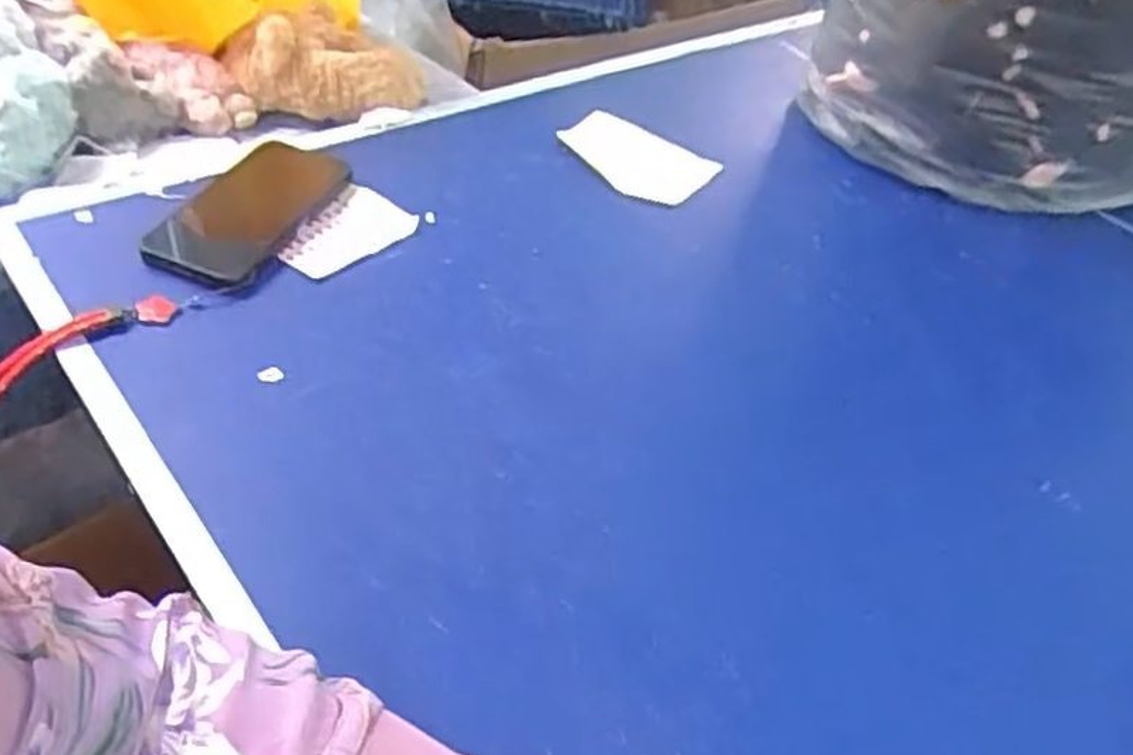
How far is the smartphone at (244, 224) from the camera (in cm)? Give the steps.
Opposite edges: (179, 276), (316, 151)
True span parallel to the image plane ≈ 12.9 cm
Span in pixels = √((316 - 179)² + (276 - 151)²) = 185 px
Focal length ≈ 950 px
Depth = focal length × true span / span in pixels = 950 × 12.9 / 185 = 66.2 cm
